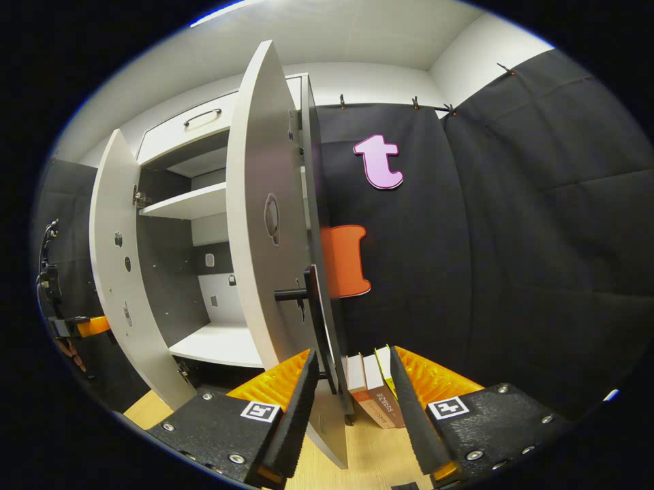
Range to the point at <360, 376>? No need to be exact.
0.17 m
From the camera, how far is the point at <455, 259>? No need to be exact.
0.31 m
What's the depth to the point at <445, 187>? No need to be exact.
0.32 m
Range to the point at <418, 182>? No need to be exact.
0.33 m
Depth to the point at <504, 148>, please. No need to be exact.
0.22 m
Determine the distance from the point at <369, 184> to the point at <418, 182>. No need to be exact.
0.09 m
